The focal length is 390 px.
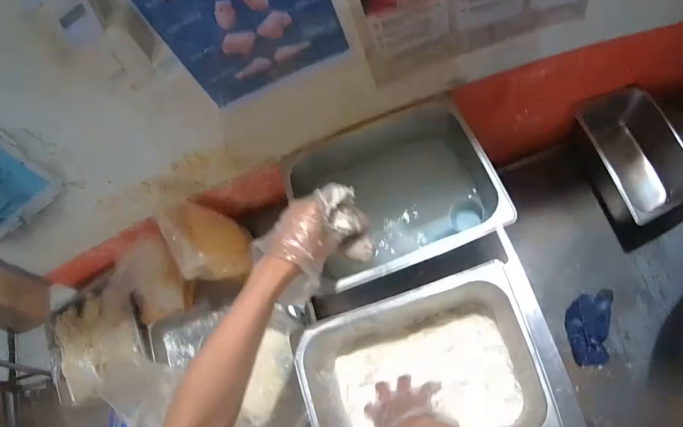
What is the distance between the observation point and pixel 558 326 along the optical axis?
0.724 meters

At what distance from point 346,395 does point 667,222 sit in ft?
2.741

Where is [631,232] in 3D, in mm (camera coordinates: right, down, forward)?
(689, 49, 731)

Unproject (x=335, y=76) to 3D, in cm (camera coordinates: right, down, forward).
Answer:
(-1.1, -20.4, 55.2)

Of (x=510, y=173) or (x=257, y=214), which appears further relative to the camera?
(x=510, y=173)

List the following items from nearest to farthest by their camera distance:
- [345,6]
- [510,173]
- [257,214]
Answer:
[345,6]
[257,214]
[510,173]

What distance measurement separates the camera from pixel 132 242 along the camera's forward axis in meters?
0.694

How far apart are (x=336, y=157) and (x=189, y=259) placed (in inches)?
12.32

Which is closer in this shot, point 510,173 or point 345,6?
point 345,6

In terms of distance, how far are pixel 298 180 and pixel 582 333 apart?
655 mm

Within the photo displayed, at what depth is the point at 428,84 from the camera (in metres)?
0.616

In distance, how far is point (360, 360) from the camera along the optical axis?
627 millimetres

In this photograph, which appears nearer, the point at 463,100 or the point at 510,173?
the point at 463,100

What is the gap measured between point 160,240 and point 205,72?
354 mm

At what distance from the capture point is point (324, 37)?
18.84 inches

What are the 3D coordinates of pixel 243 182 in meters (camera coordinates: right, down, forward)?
(-0.181, -0.056, 0.698)

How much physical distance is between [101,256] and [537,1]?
0.952 m

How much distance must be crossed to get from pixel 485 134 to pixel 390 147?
0.755 ft

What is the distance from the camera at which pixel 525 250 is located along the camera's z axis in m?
0.828

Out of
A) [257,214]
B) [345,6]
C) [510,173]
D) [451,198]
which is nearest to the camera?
[345,6]

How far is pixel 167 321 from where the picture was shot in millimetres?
709

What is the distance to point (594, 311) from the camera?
0.664 metres

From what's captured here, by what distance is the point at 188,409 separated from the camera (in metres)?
0.330
